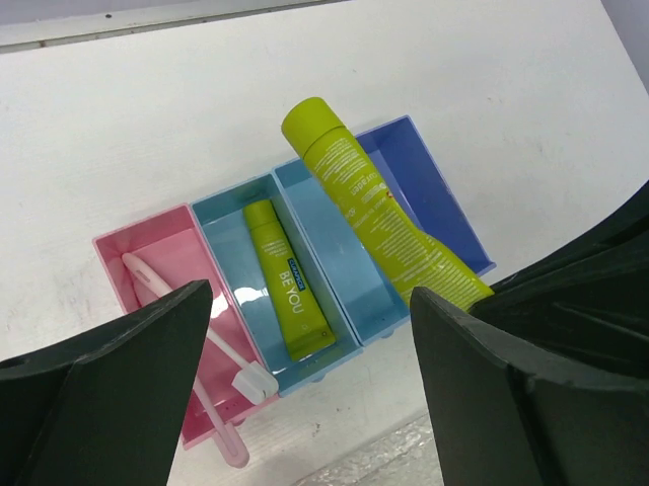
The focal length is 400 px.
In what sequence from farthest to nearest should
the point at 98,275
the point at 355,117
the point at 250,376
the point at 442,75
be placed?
the point at 442,75 > the point at 355,117 > the point at 98,275 > the point at 250,376

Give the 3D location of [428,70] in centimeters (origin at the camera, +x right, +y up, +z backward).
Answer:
(13.0, 21.7, -48.4)

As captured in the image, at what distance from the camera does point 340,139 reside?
19.9 cm

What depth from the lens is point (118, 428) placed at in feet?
0.278

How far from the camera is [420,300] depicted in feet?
0.442

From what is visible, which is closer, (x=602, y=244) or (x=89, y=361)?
(x=89, y=361)

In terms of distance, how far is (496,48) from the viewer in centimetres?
52.0

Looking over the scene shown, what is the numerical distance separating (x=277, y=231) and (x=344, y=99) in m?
0.185

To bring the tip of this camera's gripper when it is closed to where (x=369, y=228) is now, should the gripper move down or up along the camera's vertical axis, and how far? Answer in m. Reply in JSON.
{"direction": "up", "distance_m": 0.027}

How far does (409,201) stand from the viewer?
0.436 m

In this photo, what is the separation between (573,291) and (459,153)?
34.2 centimetres

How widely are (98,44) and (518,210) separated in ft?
1.615

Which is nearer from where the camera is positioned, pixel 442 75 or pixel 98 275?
pixel 98 275

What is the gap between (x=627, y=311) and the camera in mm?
157

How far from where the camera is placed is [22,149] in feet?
1.167

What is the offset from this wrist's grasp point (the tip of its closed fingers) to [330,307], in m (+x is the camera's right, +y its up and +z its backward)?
(0.012, -0.034, -0.193)

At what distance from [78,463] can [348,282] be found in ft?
1.101

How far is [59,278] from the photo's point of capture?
343mm

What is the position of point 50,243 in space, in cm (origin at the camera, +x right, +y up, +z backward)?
(-23.9, 0.4, -34.7)

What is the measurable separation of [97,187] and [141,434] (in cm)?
33.1

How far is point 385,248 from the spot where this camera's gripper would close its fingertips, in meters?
0.059

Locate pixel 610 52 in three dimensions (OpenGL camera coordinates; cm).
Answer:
(41.9, 28.5, -57.3)

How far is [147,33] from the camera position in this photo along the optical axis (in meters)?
0.405

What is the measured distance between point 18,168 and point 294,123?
0.297m

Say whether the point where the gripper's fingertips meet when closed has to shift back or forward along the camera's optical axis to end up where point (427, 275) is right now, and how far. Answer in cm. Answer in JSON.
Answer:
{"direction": "forward", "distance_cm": 3.8}

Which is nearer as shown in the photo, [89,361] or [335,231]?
[89,361]

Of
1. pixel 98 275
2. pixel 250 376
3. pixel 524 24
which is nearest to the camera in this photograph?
pixel 250 376
